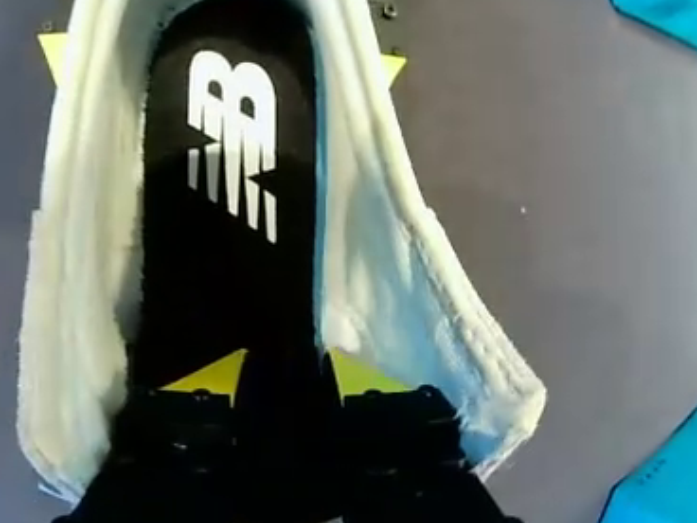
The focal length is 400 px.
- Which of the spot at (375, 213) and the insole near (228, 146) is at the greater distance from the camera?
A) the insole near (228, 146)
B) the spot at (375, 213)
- A
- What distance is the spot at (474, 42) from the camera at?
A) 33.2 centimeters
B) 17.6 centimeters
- B
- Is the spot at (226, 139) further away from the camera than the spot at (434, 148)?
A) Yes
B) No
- B
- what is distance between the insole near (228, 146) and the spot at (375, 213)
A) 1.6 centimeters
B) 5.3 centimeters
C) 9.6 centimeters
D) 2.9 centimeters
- B
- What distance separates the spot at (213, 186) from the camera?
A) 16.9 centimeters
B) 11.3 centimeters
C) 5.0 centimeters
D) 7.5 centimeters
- B
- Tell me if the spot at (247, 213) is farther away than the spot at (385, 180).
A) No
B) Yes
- B
